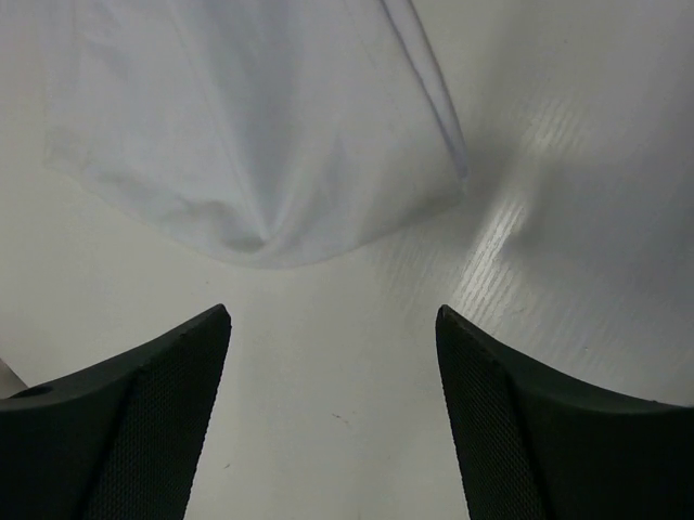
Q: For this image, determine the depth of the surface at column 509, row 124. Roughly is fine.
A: 6 inches
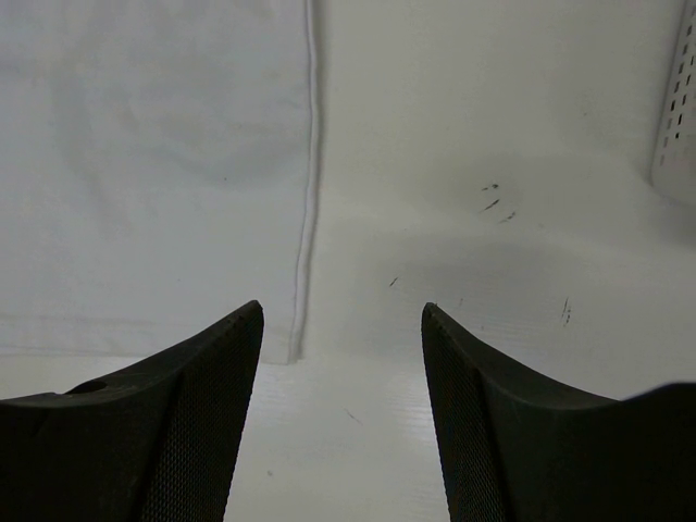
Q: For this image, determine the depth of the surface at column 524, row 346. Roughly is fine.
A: 11 inches
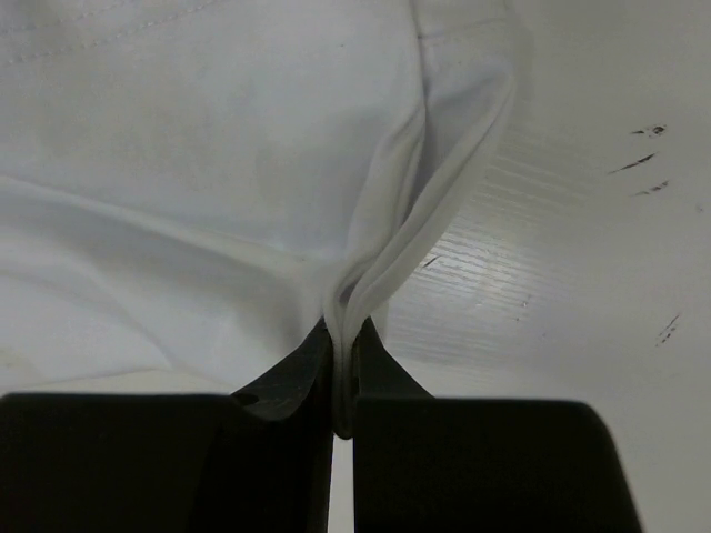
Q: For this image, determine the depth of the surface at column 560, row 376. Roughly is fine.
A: 8 inches
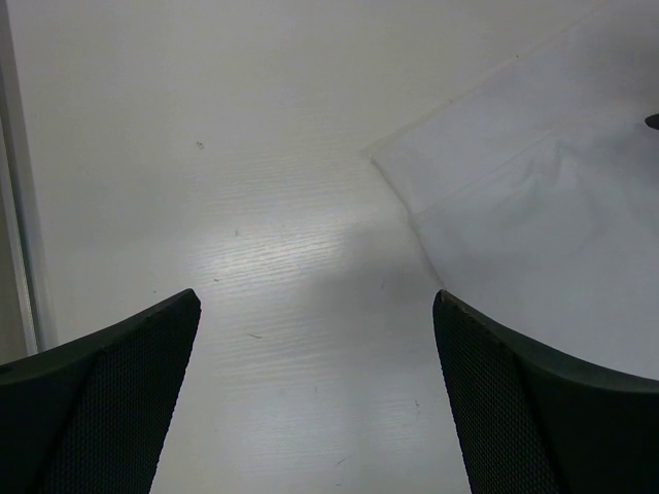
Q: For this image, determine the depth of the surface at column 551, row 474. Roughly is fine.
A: 3 inches
